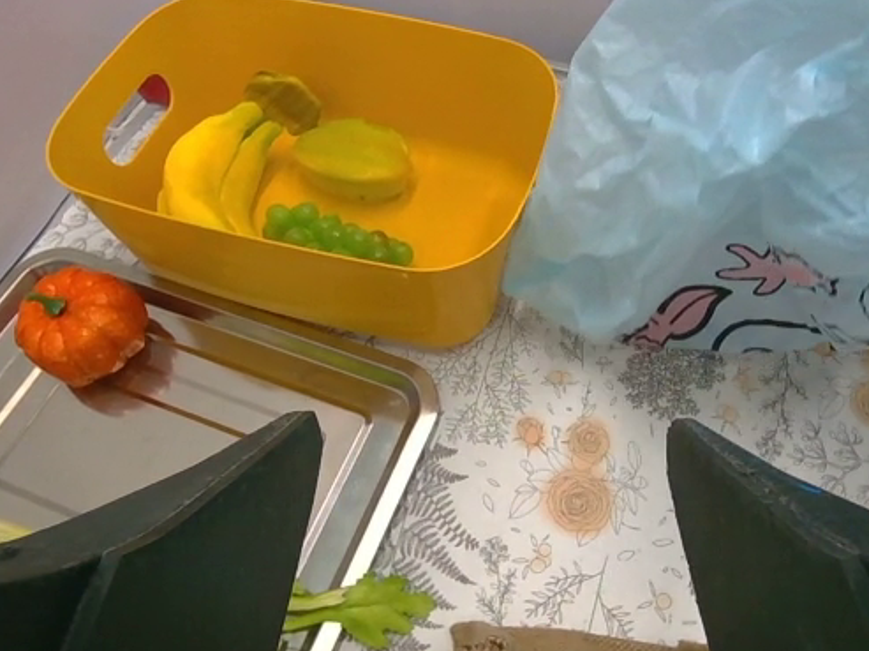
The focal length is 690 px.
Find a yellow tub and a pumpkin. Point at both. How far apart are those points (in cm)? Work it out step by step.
Yellow tub: at (469, 96), depth ~ 52.5 cm
Pumpkin: at (81, 320), depth ~ 44.9 cm
Gap across the image ~ 30.5 cm
Depth gap = 52.5 - 44.9 = 7.6 cm
Straight-line distance = sqrt(gap across the image**2 + depth gap**2) = sqrt(30.5**2 + 7.6**2) = 31.4 cm
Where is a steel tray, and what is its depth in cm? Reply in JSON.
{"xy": [43, 452], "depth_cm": 45.7}
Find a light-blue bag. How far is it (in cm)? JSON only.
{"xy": [806, 147], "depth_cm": 28.9}
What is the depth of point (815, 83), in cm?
28.2
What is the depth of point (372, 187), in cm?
53.1
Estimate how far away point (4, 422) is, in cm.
46.9
